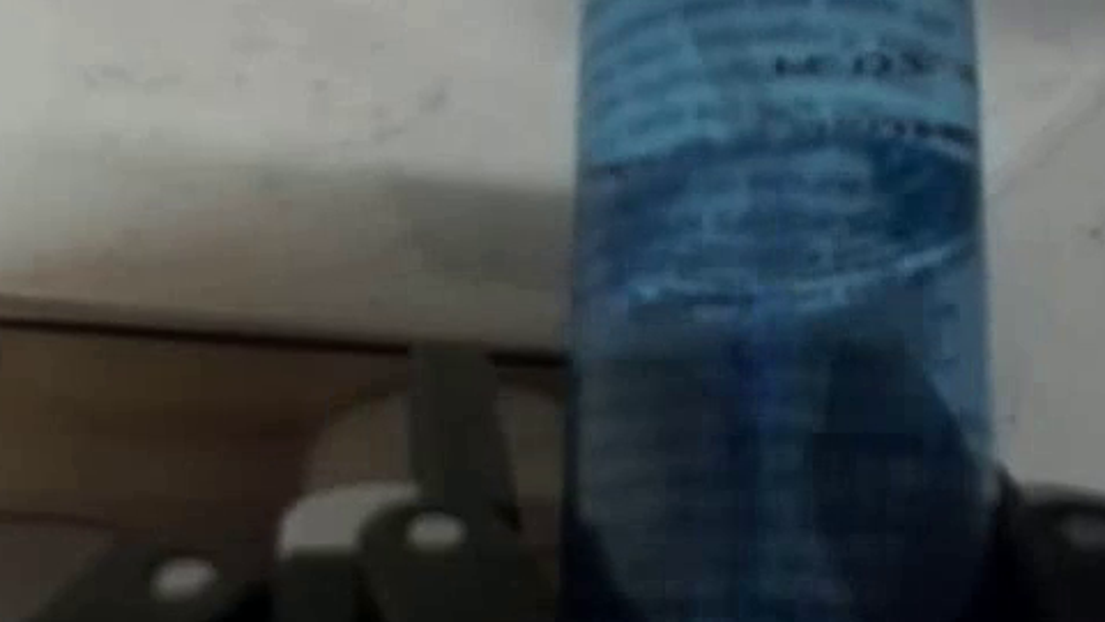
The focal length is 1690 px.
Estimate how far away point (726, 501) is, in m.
0.125
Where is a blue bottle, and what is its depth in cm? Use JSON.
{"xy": [779, 282], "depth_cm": 12.6}
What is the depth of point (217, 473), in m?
0.209
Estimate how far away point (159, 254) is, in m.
0.203
